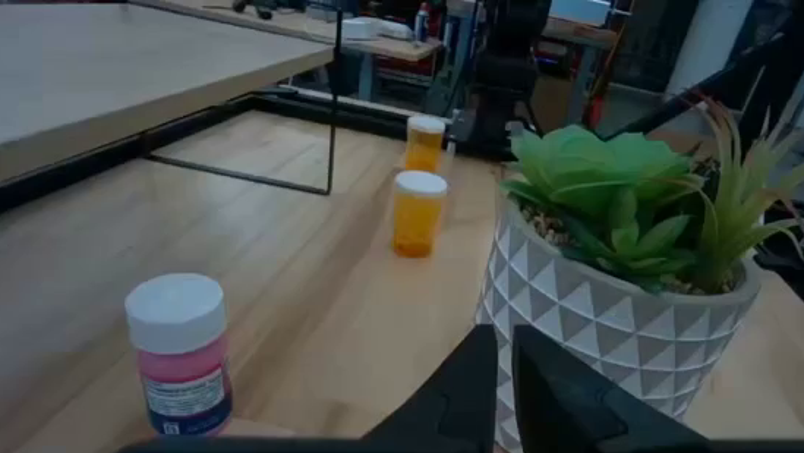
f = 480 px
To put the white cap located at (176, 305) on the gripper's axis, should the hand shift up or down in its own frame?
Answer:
down
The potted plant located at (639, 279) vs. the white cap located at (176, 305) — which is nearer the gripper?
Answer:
the potted plant
